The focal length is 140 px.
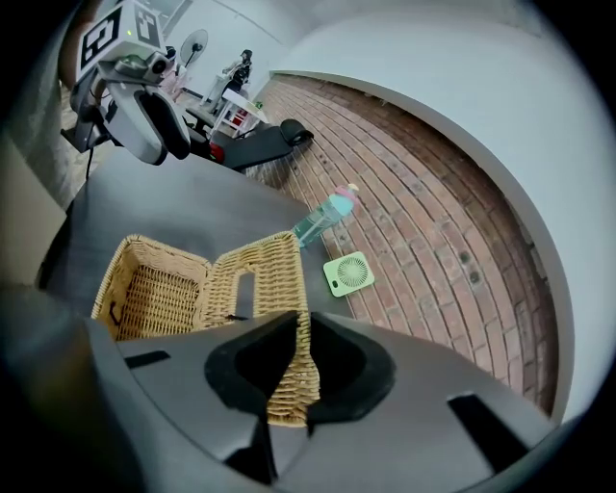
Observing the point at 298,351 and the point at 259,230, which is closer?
the point at 298,351

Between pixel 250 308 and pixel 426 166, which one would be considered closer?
pixel 250 308

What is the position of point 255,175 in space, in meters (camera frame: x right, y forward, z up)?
(-0.504, 1.322, 0.668)

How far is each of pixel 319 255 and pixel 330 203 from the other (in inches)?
9.42

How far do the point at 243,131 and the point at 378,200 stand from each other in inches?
76.12

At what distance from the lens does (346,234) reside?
613mm

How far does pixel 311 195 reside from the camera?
0.783 meters

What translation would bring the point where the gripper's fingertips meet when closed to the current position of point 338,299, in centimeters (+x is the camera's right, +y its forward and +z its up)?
(12.5, 40.9, -15.9)

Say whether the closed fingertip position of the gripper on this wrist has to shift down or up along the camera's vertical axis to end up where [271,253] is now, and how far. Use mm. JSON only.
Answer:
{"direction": "up", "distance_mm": 42}

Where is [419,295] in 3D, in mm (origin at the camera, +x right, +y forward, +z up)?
(375, 400, -173)

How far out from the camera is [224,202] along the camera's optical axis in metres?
0.377

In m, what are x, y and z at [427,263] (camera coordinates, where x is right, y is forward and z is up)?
(0.400, 0.397, -0.067)

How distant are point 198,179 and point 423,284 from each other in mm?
768

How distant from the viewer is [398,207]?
48.3 cm

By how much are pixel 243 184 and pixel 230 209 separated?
0.151 meters

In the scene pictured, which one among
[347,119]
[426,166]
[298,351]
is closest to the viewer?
[298,351]

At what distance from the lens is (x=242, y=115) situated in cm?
153.9

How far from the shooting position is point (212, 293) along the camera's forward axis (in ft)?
0.505

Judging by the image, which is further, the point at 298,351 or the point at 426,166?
the point at 426,166

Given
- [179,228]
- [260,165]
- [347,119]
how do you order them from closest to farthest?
[179,228] < [347,119] < [260,165]

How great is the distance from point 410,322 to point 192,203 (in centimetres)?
73.9

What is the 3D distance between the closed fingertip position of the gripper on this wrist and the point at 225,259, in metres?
0.120

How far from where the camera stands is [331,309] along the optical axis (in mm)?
461

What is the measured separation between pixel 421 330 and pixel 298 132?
1.084 metres

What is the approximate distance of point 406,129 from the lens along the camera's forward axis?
46.7cm

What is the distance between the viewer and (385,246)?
500 millimetres

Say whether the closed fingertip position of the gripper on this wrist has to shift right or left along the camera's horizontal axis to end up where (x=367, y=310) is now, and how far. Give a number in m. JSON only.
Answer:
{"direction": "right", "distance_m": 0.240}
